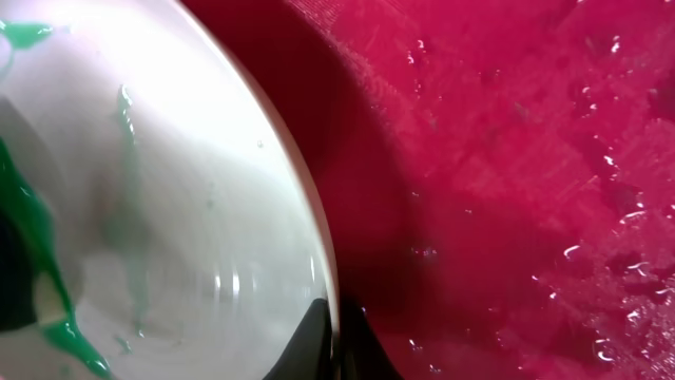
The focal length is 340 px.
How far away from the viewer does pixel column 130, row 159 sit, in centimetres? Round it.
11

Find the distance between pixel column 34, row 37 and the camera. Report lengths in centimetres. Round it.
11

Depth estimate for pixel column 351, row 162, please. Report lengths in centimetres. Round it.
8

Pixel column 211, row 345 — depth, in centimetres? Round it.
11

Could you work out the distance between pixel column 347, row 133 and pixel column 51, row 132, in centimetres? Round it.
10

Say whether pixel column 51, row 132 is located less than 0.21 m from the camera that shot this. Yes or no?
Yes.

